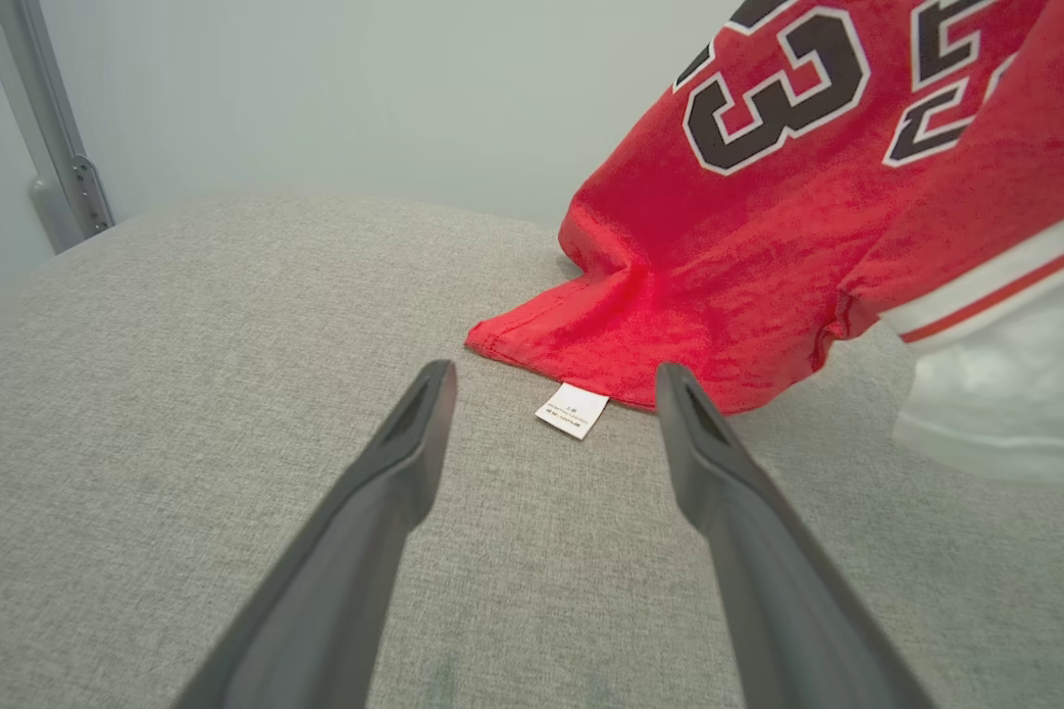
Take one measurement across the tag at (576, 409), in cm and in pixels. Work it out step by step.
Actual size ≈ 2.5 cm
Endpoints: (551, 396), (596, 420)
Size in pixels = √((596 − 551)² + (420 − 396)²) = 51 px
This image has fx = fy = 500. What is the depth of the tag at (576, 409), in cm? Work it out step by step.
Distance from the camera = focal length × actual size ÷ size in pixels = 500 × 2.5 ÷ 51 = 24.5 cm
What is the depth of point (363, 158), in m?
0.718
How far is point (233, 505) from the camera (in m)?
0.187
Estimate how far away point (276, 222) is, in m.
0.377
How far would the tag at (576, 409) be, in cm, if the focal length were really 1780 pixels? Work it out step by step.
Distance from the camera = focal length × actual size ÷ size in pixels = 1780 × 2.5 ÷ 51 = 87.3 cm
